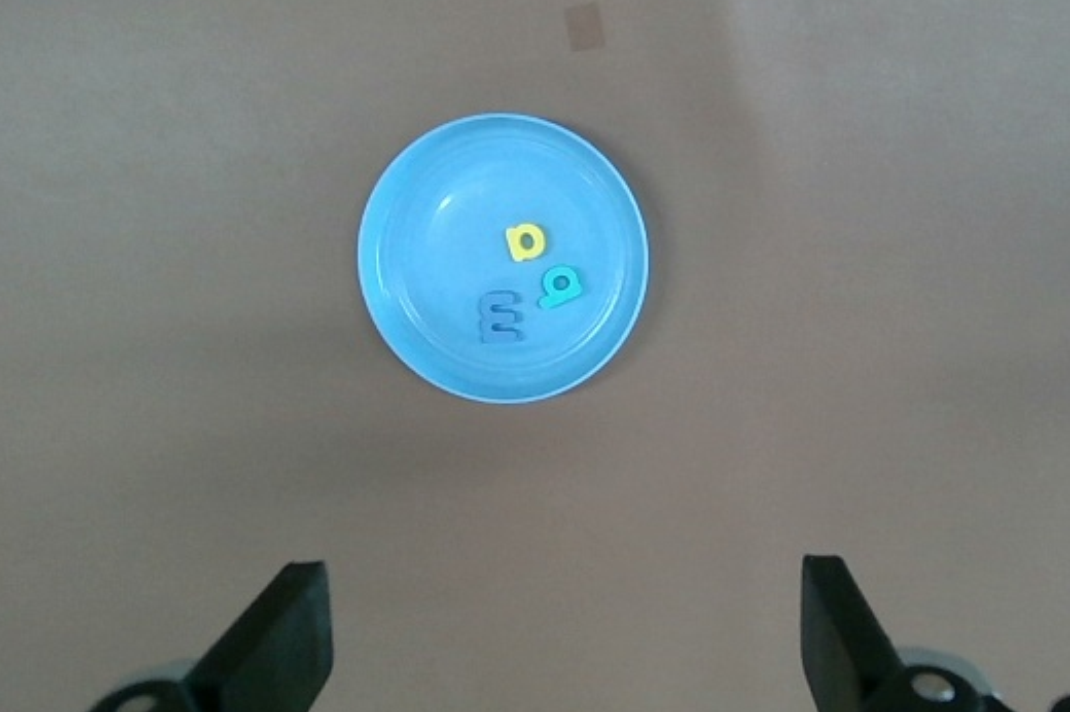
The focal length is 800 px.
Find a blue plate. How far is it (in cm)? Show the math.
Pixel: (501, 241)
Endpoints: (359, 258), (647, 258)
Span in pixels = 647 - 359 = 288 px
Real span ≈ 19.6 cm
Depth = focal length · real span / span in pixels = 800 · 19.6 / 288 = 54.4 cm
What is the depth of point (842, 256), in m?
0.56
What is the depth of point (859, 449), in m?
0.58
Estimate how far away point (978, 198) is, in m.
0.55
